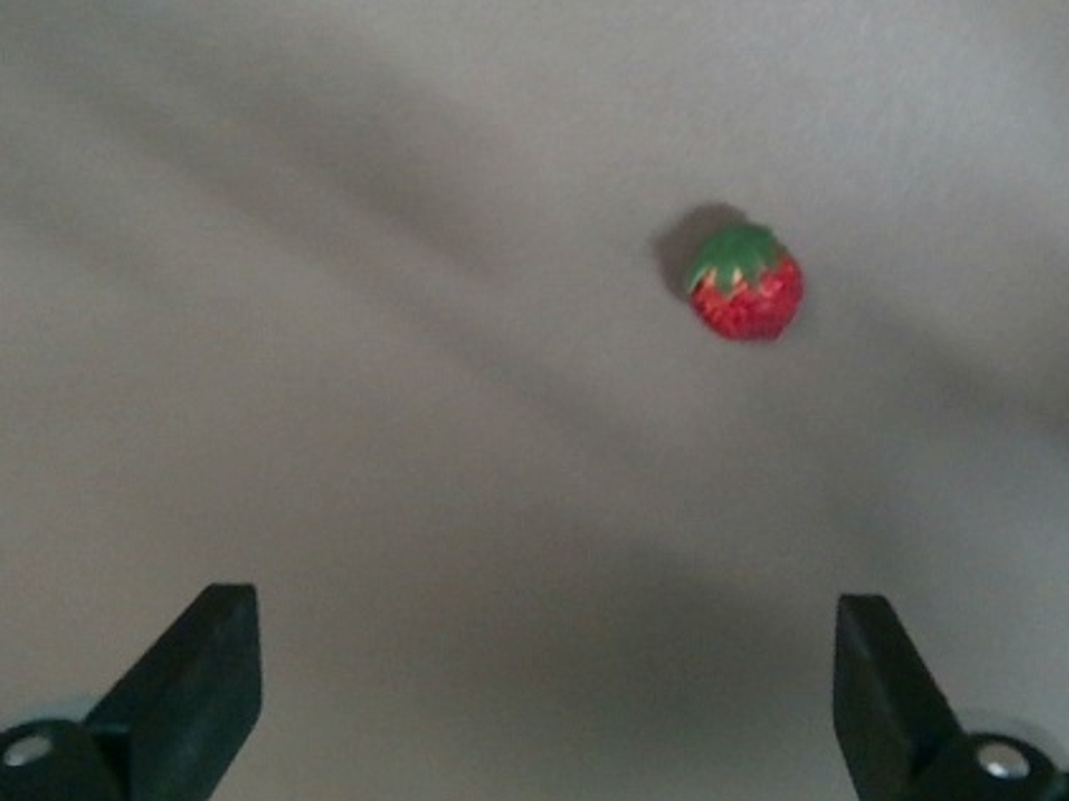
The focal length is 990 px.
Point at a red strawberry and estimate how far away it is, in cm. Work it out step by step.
Pixel: (746, 285)
Endpoints: (704, 242), (787, 325)
Apparent size = √((787 − 704)² + (325 − 242)²) = 117 px
Actual size ≈ 3.3 cm
Depth = focal length × actual size / apparent size = 990 × 3.3 / 117 = 27.9 cm
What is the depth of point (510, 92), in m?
0.262
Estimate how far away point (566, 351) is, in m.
0.286
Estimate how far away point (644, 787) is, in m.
0.338
